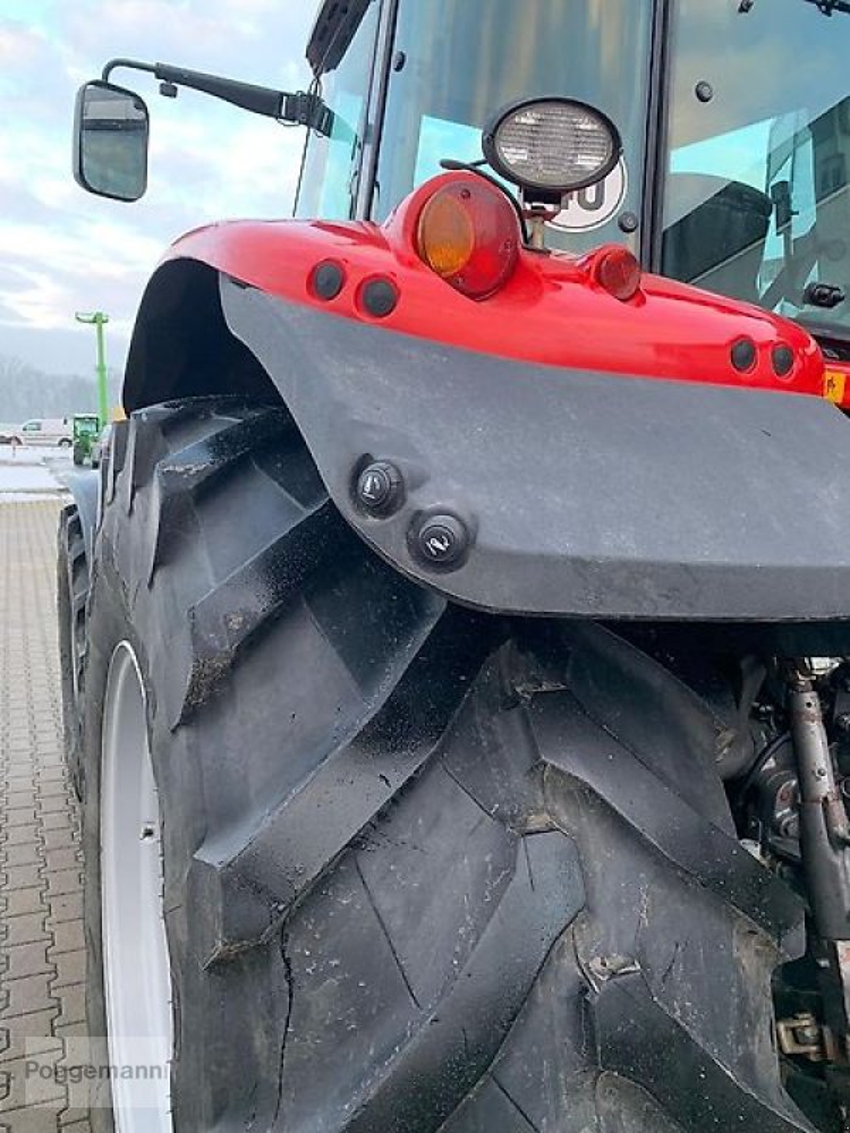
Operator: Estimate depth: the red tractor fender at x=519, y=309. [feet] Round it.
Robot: ~6 feet
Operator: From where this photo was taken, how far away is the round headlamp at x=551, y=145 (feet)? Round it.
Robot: ~6 feet
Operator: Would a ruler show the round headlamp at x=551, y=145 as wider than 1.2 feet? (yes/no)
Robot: no
